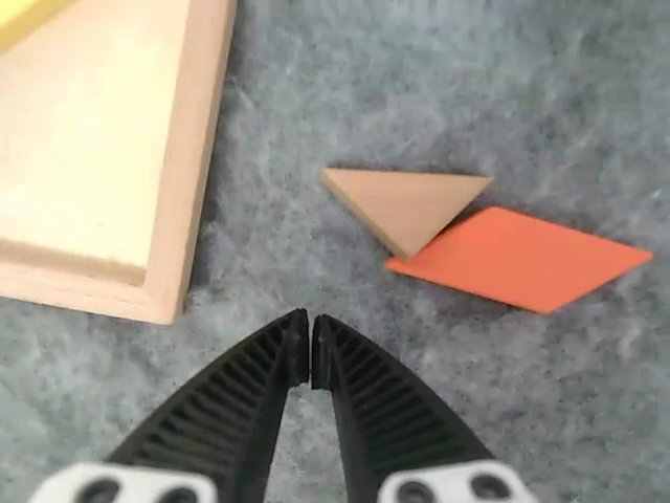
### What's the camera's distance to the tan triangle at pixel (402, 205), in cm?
The depth is 13.0 centimeters.

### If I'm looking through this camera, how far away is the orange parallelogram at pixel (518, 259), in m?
0.136 meters or so.

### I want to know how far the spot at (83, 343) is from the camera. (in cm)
14.3 centimeters.

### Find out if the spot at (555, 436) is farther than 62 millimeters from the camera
Yes

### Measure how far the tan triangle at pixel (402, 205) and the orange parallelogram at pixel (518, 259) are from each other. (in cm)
I'd say 3.7 centimeters.

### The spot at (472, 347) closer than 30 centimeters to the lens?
Yes

